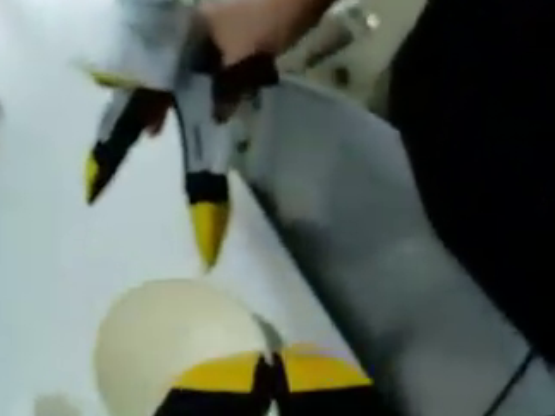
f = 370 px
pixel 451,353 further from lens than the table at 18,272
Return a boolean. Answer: false
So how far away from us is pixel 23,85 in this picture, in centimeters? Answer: 64.3 centimeters
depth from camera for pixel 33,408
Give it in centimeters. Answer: 29.6 centimeters
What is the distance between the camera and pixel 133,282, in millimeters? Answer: 425 millimeters
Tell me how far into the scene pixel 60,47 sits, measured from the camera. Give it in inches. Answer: 26.4 inches
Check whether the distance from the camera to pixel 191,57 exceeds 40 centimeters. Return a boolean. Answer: false
